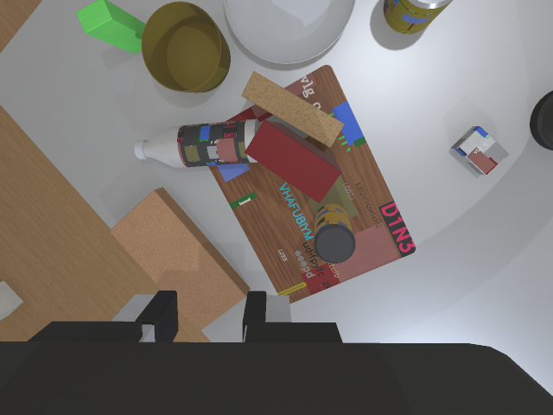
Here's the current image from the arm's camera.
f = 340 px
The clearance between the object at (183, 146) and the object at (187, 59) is 4.6 cm.
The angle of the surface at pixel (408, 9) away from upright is 0 deg.
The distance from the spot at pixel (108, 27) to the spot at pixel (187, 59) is 11.9 cm.
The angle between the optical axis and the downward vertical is 15 deg.
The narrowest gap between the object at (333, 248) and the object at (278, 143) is 3.6 cm.
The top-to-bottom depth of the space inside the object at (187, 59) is 6.4 cm.
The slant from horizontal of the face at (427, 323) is 0 deg.
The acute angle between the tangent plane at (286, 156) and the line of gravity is 90 deg.
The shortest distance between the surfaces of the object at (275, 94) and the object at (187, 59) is 4.9 cm.
